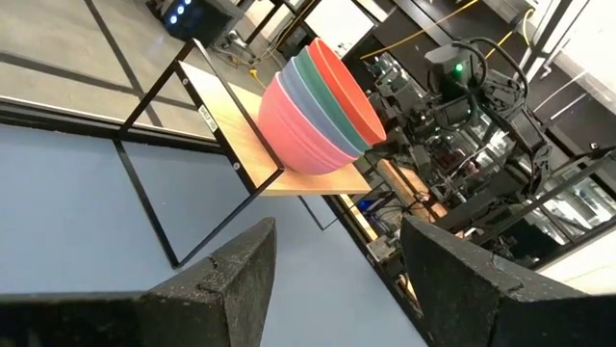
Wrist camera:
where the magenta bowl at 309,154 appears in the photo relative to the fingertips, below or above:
above
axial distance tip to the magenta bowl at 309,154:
24.8 centimeters
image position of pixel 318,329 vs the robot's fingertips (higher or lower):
lower
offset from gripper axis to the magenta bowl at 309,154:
1.3 centimeters left / 4.3 centimeters down
